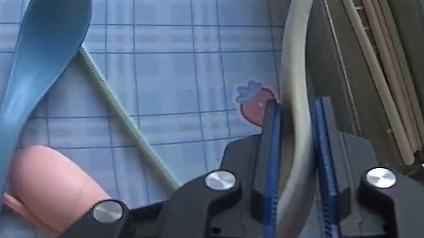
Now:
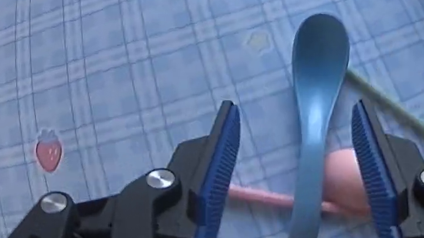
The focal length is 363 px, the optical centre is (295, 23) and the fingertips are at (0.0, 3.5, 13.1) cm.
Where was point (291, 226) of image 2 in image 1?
out of view
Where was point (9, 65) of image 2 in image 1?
out of view
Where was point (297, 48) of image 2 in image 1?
[32, 5]
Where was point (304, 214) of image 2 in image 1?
out of view
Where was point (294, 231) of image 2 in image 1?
out of view
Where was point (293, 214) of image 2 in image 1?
out of view
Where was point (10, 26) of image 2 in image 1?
out of view
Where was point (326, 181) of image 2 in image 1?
[15, 175]
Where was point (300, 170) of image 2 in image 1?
out of view
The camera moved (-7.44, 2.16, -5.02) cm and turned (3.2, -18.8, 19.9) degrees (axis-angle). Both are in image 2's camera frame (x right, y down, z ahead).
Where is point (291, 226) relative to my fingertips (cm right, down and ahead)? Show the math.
In image 1: out of view, so can't triangulate
Estimated depth ≈ 18.6 cm
Right of the camera ≈ -0.2 cm
Down from the camera ≈ 11.7 cm
From the fingertips = (right, down, depth) - fingertips = (-0.2, 11.7, 18.6) - (0.0, 3.5, 13.1) = (-0.2, 8.2, 5.5) cm
Between the fingers? no
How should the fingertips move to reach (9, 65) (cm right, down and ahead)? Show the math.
In image 1: out of view, so can't triangulate
Estimated depth ≈ 22.2 cm
Right of the camera ≈ -22.9 cm
Down from the camera ≈ 3.4 cm
From the fingertips = (right, down, depth) - fingertips = (-22.9, 3.4, 22.2) - (0.0, 3.5, 13.1) = (-22.9, -0.1, 9.1) cm
Between the fingers? no
